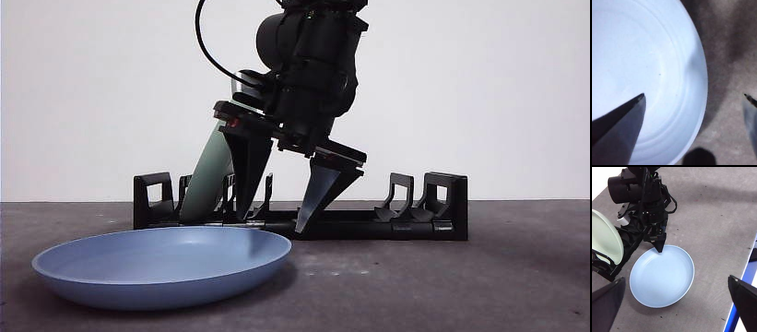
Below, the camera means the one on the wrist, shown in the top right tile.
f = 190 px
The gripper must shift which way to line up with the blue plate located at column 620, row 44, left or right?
Left
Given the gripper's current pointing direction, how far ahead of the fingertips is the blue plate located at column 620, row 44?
53 mm
